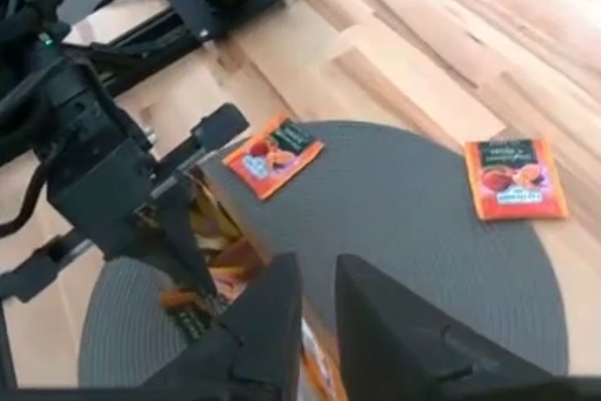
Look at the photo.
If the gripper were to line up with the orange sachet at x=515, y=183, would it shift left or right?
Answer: right
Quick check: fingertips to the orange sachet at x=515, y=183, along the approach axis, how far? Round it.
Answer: 30 centimetres
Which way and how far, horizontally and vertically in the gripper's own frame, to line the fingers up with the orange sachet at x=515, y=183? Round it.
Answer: 18 centimetres right, then 9 centimetres down
